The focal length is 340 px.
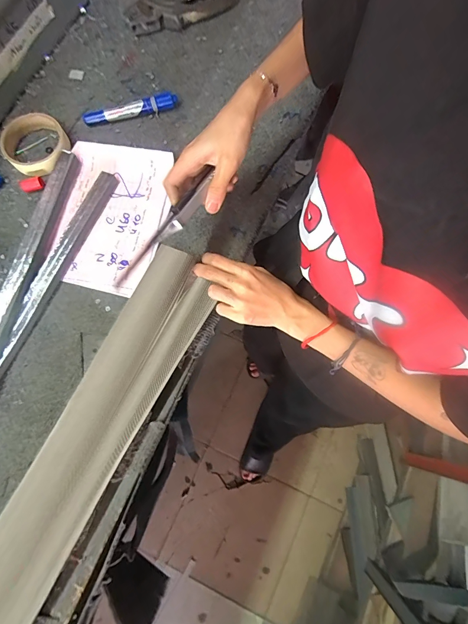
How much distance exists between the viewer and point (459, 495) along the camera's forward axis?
0.631 m

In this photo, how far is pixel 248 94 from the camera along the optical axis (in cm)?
33.8

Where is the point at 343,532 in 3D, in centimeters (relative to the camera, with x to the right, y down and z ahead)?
(33.5, 67.0, 103.2)

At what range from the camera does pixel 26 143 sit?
0.496 meters

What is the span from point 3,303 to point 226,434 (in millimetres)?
1018

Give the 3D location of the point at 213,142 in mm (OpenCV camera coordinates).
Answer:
(-21, -174, 342)

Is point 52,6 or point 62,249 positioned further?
point 52,6

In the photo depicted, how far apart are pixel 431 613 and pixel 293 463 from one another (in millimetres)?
674

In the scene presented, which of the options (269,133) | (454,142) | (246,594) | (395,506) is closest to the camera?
(454,142)

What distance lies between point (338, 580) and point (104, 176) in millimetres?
1185

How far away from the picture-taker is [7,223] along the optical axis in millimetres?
466

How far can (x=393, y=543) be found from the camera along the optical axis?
29.22 inches

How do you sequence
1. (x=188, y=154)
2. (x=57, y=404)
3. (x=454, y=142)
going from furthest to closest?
(x=57, y=404) > (x=188, y=154) > (x=454, y=142)

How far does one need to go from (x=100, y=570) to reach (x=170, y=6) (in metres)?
0.779

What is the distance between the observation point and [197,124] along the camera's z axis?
19.53 inches

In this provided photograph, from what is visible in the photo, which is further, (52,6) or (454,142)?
(52,6)

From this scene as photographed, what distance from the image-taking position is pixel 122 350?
39.6 cm

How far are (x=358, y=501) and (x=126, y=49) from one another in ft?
3.983

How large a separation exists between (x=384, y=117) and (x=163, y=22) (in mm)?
515

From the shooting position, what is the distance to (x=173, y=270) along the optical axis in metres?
0.419

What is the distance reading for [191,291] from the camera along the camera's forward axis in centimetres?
41.2

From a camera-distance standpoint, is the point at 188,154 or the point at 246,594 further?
the point at 246,594

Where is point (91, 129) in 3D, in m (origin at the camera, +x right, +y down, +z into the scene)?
(-0.211, -0.272, 0.499)
